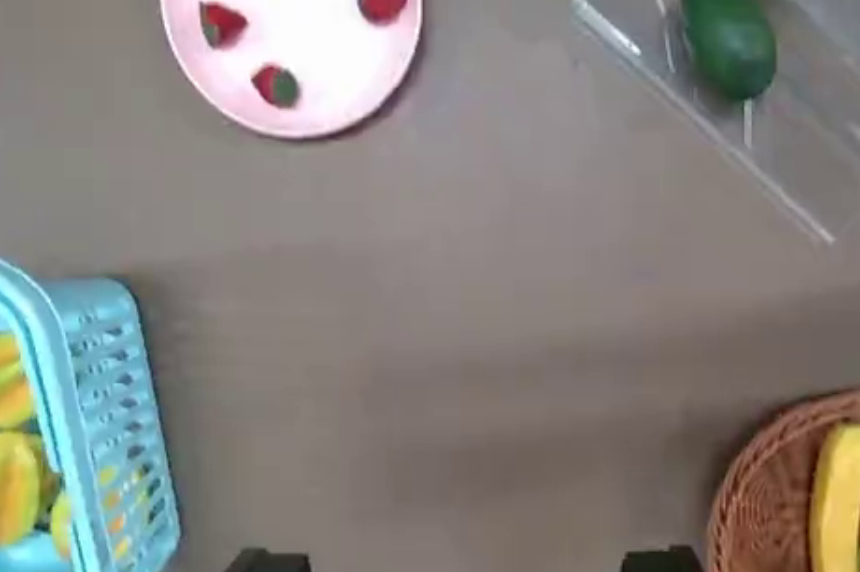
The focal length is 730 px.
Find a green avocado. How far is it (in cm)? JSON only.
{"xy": [726, 27], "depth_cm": 49.8}
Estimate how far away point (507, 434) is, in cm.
64.1
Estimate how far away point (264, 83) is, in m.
0.567
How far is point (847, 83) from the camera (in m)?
0.587
